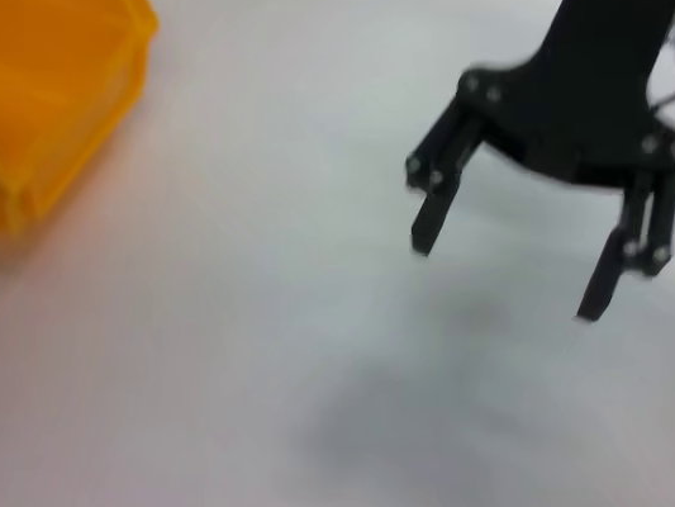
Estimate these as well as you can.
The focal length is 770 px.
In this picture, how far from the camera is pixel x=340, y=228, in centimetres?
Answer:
Approximately 41.2 centimetres.
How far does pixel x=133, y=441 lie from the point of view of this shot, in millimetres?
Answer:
Approximately 313 millimetres.
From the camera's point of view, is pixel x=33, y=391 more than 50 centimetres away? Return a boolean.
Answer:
False
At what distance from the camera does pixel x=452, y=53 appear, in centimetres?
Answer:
Approximately 54.7 centimetres.
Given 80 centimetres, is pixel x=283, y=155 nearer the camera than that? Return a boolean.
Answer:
True
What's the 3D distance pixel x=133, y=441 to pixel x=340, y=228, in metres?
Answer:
Approximately 0.157 metres.
